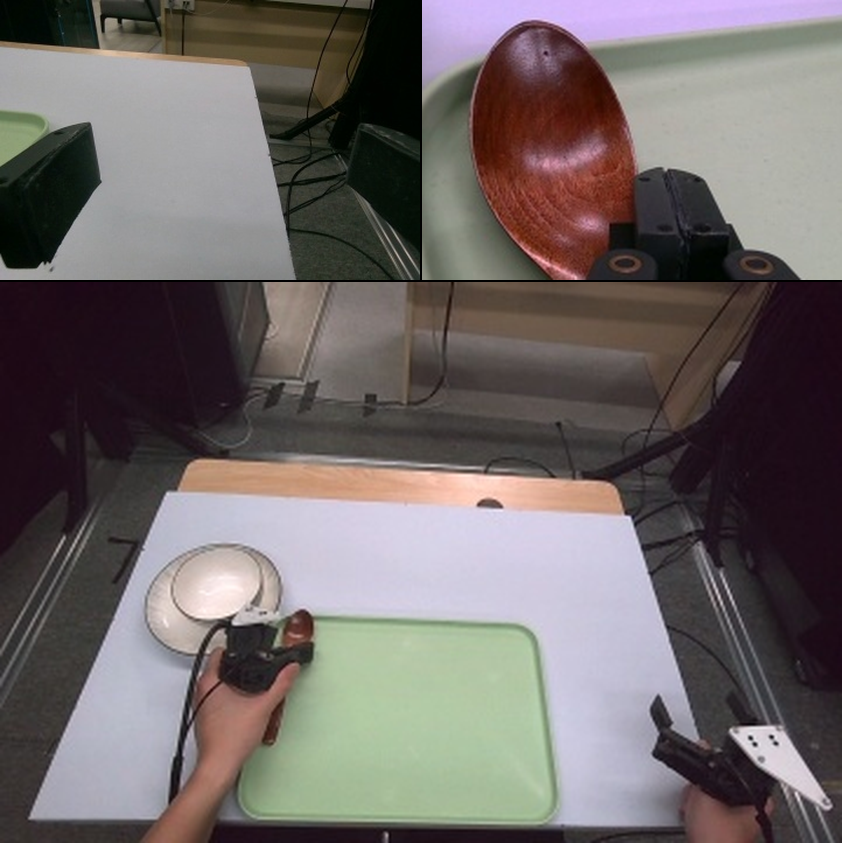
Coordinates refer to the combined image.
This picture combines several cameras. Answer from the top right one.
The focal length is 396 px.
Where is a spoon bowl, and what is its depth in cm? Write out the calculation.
Pixel: (550, 149)
Edges: (483, 195), (627, 123)
Span in pixels = √((627 - 483)² + (195 - 123)²) = 161 px
Real span ≈ 4.0 cm
Distance = focal length · real span / span in pixels = 396 · 4.0 / 161 = 9.8 cm
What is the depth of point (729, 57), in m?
0.152
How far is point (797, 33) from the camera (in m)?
0.162
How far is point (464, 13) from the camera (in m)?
0.131
